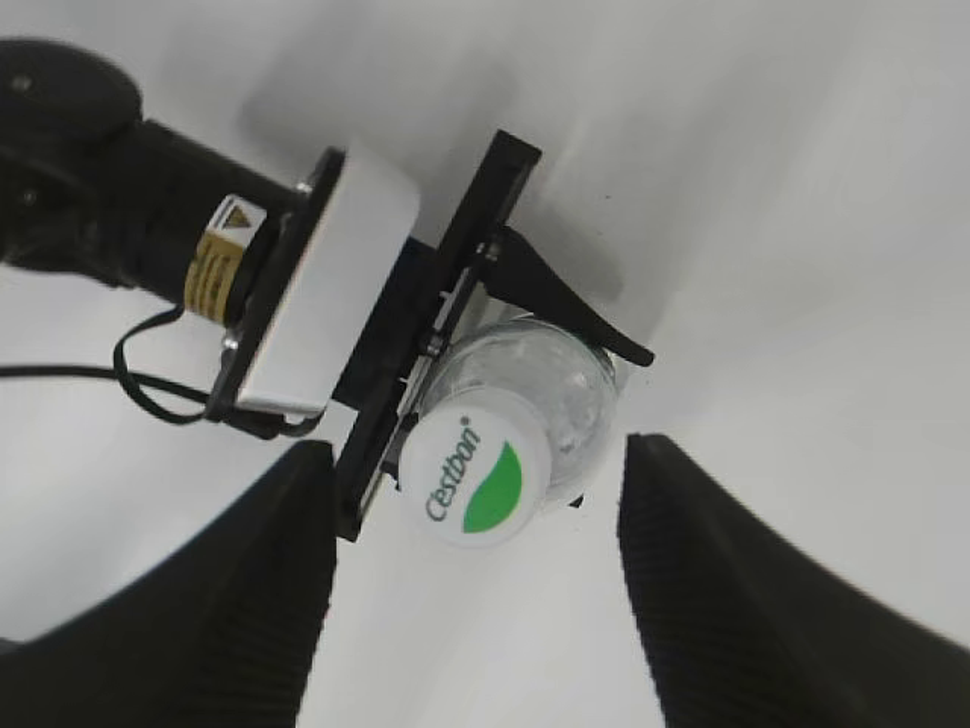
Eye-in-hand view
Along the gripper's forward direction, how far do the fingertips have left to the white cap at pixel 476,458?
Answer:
2.0 centimeters
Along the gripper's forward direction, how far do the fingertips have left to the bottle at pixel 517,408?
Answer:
2.7 centimeters
